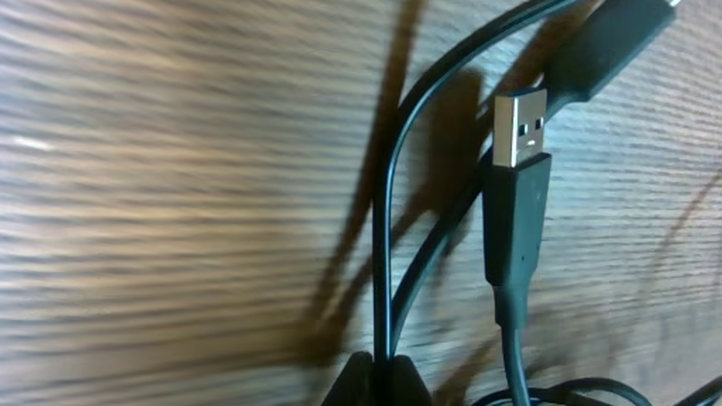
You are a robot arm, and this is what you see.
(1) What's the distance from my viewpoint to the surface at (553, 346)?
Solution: 137 millimeters.
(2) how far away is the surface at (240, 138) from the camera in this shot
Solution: 74 millimeters.
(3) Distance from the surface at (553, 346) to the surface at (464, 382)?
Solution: 34 millimeters.
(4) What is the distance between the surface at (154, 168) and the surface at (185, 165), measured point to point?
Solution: 4 millimeters.
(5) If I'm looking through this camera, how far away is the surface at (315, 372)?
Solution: 99 millimeters.
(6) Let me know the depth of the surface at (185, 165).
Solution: 72 millimeters.
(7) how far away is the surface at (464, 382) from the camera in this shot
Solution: 125 millimeters.
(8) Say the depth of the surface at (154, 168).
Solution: 70 millimeters.
